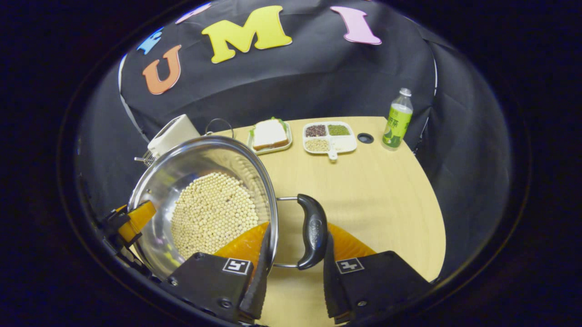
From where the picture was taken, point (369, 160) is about 36.2 centimeters away.
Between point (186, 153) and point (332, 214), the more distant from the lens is point (332, 214).
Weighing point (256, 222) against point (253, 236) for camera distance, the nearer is point (253, 236).
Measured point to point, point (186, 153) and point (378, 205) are 39.3 centimeters apart.
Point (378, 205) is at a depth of 27.0 centimeters.
